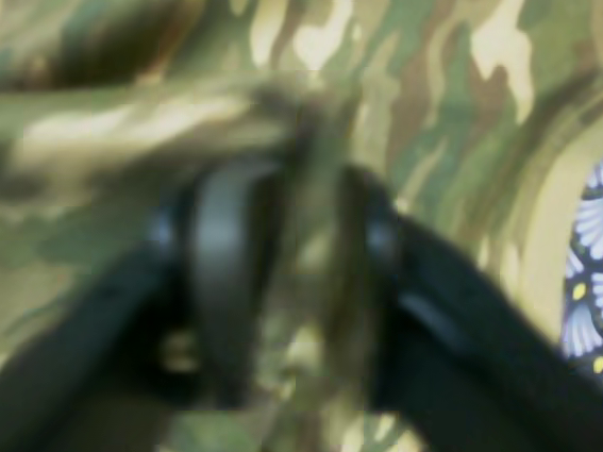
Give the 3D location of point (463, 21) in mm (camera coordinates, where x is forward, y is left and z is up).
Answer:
(198, -54, 68)

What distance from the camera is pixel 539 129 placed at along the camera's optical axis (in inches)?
8.21

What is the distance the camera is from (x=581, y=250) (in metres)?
0.211

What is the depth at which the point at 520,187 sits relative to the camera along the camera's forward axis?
0.209 m

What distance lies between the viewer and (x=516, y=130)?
0.678 ft

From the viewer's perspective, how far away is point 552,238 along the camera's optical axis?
0.685 ft

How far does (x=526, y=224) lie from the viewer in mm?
209

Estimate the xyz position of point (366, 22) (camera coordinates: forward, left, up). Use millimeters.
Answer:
(196, -21, 67)

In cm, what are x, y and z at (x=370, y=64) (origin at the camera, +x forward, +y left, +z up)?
(19.6, -2.3, 5.3)

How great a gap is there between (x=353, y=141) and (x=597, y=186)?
0.304 ft

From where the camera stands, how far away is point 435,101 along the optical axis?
0.643ft

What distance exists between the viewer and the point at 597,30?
0.210 meters

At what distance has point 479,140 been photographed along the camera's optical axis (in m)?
0.204
